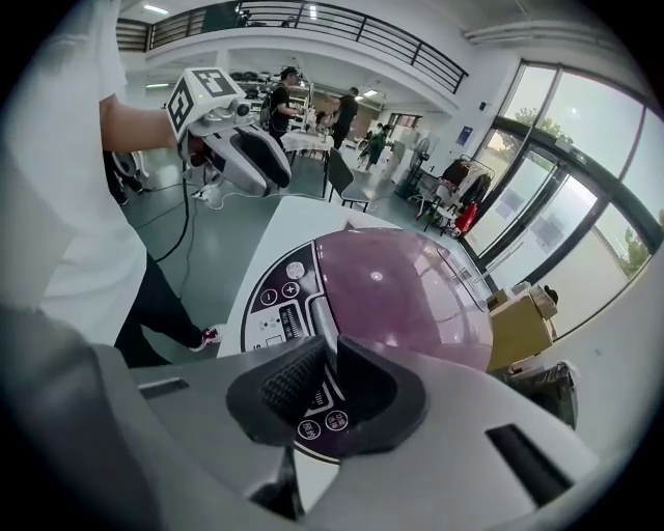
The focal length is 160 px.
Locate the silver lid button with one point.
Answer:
[316, 316]

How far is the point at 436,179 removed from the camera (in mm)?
2894

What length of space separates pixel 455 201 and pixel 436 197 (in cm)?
45.5

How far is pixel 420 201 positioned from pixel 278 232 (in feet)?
12.45

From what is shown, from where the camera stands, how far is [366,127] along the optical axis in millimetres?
4137

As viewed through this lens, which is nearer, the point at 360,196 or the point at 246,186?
the point at 246,186

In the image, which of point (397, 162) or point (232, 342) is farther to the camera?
point (397, 162)

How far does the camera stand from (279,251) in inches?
17.63

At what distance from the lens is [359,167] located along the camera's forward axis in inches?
163.32

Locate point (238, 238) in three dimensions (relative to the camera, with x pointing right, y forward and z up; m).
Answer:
(-0.959, 1.448, 0.231)

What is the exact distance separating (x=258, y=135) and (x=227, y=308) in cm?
123.0

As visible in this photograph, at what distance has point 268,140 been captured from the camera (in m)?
0.19

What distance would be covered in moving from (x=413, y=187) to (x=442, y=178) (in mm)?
908

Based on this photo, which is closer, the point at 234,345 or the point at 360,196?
the point at 234,345

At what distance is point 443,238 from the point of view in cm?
265.2

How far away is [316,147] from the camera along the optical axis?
1743mm

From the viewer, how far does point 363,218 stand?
0.72 meters

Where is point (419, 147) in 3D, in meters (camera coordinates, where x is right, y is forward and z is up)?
(2.174, 3.138, 2.831)
